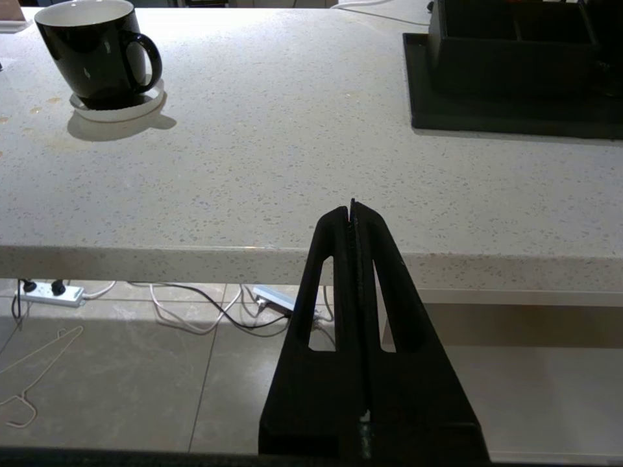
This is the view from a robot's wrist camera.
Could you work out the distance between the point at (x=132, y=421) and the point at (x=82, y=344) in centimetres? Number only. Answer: 30.9
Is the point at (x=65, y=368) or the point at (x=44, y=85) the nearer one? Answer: point at (x=44, y=85)
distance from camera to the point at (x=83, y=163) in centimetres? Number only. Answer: 37.5
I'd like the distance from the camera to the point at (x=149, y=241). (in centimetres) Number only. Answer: 29.5
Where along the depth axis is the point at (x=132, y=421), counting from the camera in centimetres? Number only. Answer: 108.2
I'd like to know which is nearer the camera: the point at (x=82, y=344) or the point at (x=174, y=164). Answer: point at (x=174, y=164)
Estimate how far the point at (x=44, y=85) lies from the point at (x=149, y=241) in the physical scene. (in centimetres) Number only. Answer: 35.1
